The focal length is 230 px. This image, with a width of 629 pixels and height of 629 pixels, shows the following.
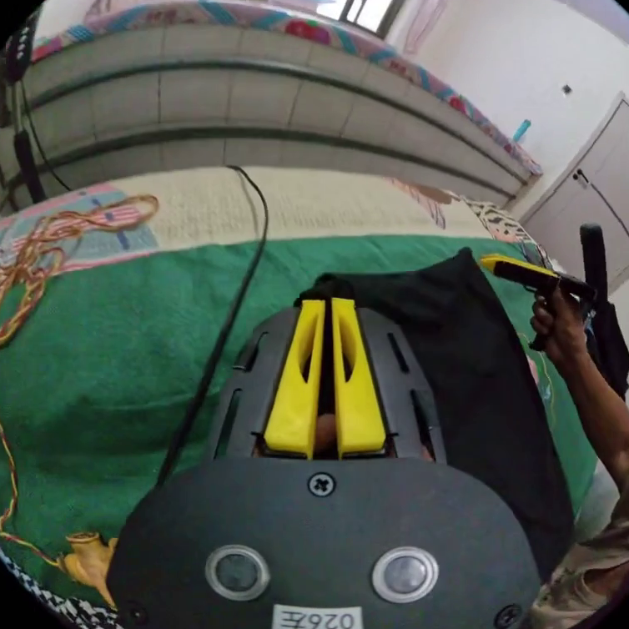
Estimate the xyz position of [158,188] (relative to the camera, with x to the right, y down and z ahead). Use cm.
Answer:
(-29.4, -22.7, 34.3)

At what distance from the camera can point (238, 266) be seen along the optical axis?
0.286 metres

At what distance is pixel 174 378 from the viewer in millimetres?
205

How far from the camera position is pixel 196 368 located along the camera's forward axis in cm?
21.5

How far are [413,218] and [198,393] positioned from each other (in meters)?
0.563

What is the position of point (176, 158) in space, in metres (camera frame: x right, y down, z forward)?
(-0.546, -0.591, 0.700)

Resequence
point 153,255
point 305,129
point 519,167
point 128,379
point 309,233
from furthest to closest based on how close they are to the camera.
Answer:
1. point 519,167
2. point 305,129
3. point 309,233
4. point 153,255
5. point 128,379

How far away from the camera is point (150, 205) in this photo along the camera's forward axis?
0.312 m

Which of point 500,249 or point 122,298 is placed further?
point 500,249

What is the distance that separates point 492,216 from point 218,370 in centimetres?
114.9

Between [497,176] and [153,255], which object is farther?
[497,176]

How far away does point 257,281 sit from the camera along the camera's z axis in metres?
0.281

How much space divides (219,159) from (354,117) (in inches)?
24.02

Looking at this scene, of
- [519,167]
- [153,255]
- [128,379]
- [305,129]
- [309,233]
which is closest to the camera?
[128,379]

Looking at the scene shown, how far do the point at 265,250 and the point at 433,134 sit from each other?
53.02 inches

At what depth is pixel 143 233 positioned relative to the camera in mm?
290

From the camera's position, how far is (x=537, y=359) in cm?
40.0

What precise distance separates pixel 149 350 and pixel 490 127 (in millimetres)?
1986

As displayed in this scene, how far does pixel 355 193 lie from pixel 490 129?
1521 millimetres

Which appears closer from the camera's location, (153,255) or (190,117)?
(153,255)

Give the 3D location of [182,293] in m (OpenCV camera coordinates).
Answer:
(-0.153, -0.023, 0.248)

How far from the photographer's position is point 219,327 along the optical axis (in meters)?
0.240

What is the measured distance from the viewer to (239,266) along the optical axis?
286 mm
